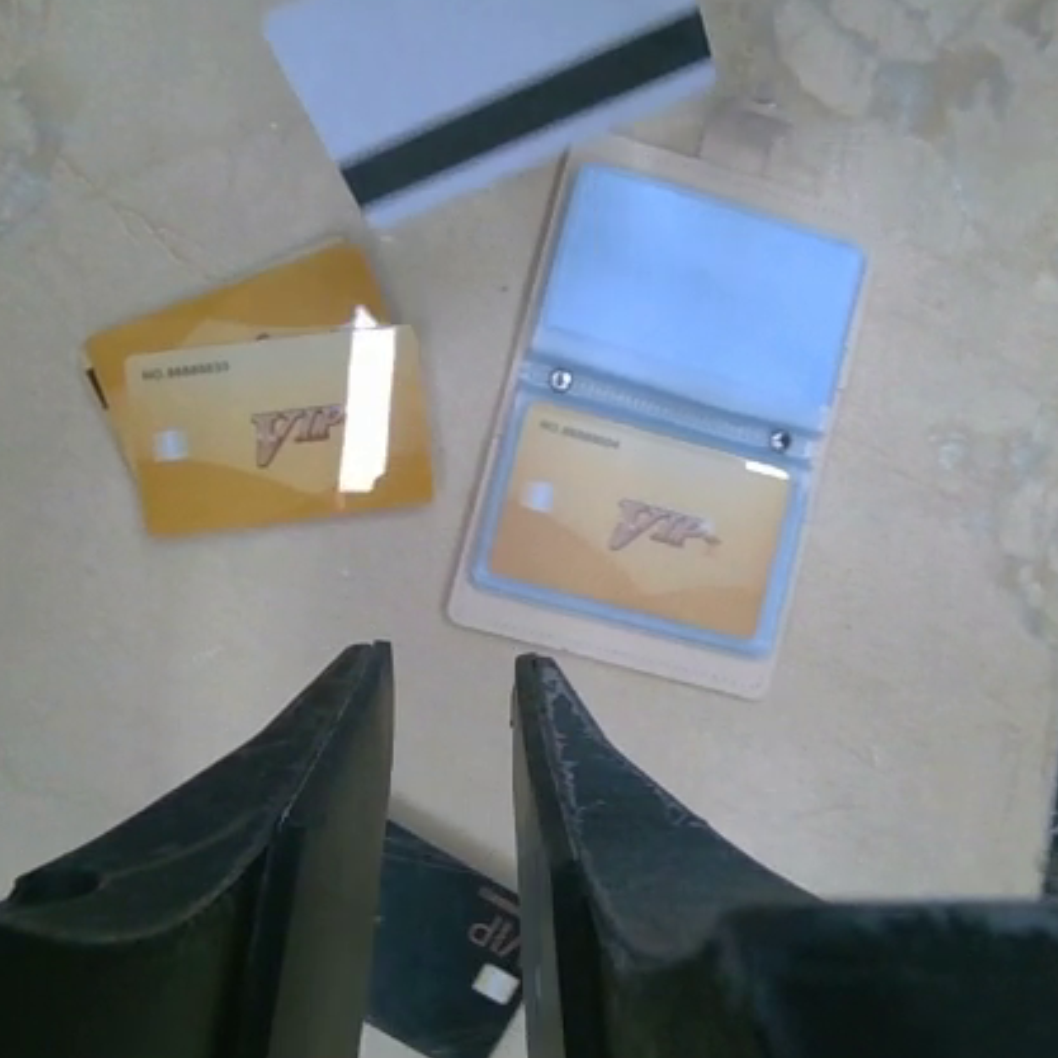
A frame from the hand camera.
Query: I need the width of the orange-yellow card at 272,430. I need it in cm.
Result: about 5.3 centimetres
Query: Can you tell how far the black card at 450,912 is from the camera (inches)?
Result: about 12.8 inches
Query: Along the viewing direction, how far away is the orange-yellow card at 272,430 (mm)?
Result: about 322 millimetres
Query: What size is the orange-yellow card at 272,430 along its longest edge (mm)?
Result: about 87 millimetres
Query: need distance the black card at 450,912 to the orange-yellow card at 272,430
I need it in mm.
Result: about 153 millimetres
